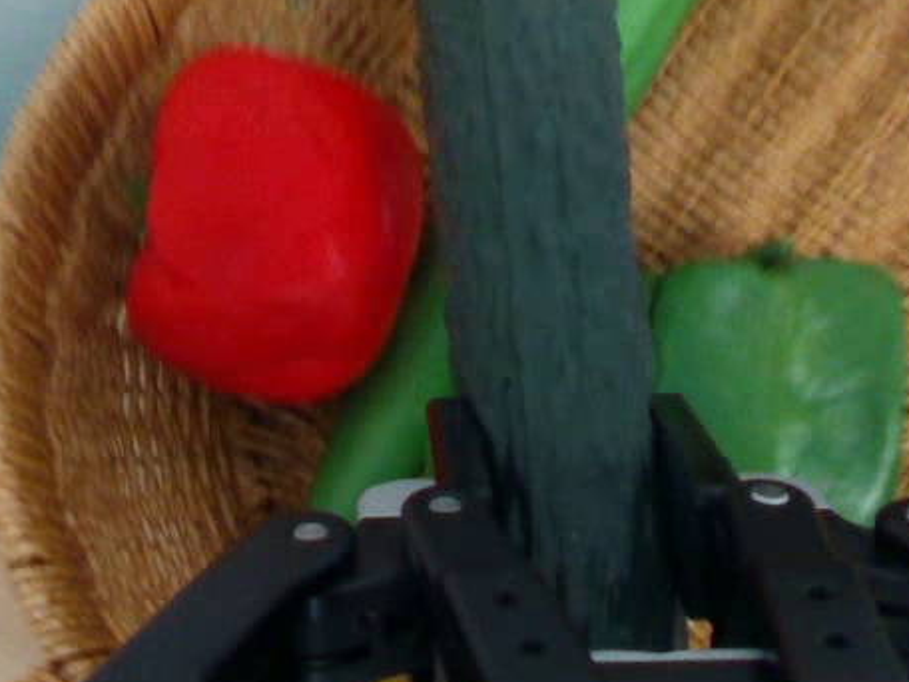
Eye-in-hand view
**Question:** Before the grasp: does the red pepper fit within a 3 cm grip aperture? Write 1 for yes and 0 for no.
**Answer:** 0

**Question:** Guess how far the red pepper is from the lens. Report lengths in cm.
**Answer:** About 26.3 cm

